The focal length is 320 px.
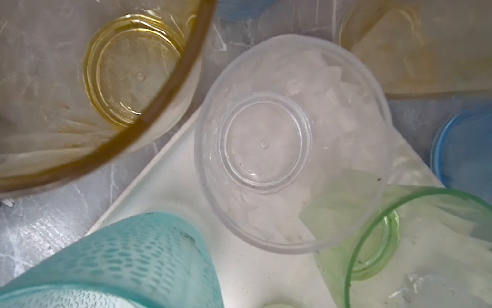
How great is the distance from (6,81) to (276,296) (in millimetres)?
199

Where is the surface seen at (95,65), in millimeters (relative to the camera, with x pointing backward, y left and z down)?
(-185, 86, -47)

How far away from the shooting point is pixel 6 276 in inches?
7.26

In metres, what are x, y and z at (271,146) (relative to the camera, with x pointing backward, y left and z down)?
(-0.194, -0.015, -0.004)

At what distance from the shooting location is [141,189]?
0.188m

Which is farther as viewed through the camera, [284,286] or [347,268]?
[284,286]

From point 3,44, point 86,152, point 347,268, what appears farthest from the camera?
point 3,44

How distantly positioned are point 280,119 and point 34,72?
0.144 m

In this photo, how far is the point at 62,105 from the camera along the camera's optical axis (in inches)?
7.27

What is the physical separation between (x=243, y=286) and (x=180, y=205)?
6.2 centimetres

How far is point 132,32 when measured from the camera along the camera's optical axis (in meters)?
0.187

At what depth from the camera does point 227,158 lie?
191 millimetres

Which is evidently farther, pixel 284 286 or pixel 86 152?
pixel 284 286

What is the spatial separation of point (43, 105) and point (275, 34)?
5.50 inches

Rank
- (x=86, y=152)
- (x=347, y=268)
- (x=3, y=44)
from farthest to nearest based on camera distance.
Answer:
(x=3, y=44), (x=347, y=268), (x=86, y=152)

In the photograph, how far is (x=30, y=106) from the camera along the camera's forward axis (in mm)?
183

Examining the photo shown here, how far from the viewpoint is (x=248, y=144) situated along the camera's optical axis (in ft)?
0.631

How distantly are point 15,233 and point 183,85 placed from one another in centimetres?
18.9

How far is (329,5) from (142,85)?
119 millimetres

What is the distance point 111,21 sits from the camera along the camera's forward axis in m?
0.184

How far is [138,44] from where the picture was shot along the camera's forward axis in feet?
0.615

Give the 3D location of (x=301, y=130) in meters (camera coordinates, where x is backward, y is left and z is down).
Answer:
(-0.196, -0.033, -0.012)
